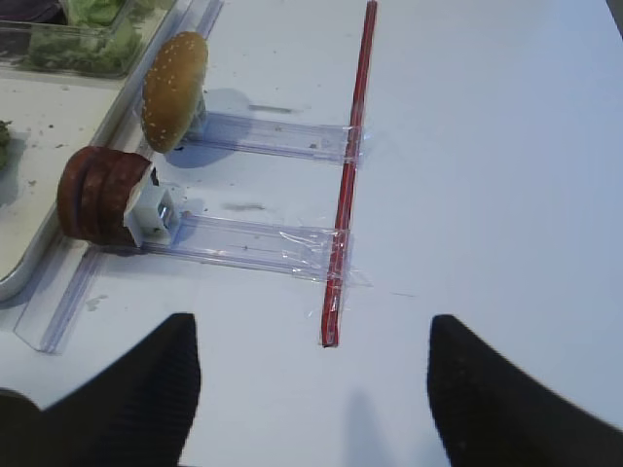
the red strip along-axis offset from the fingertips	156 mm
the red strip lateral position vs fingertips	right 11 mm
